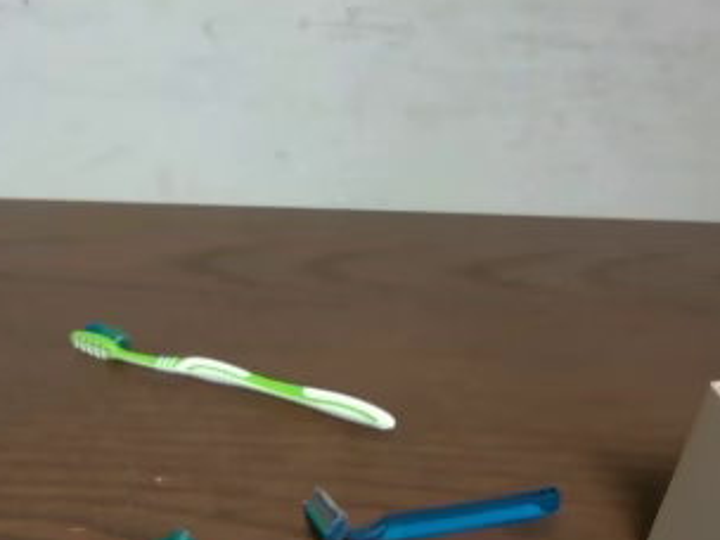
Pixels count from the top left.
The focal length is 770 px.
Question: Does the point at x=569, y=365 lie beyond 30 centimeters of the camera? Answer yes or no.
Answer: Yes.

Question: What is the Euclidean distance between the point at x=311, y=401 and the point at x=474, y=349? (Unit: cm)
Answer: Approximately 12.1 centimeters.

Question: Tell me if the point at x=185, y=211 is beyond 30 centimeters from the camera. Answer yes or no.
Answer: Yes.

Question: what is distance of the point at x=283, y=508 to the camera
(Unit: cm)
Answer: Approximately 33.4 centimeters.

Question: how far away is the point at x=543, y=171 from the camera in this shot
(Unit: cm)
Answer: Approximately 63.9 centimeters.

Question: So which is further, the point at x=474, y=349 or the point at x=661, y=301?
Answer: The point at x=661, y=301.

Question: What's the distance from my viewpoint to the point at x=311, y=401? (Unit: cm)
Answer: Approximately 39.1 centimeters.

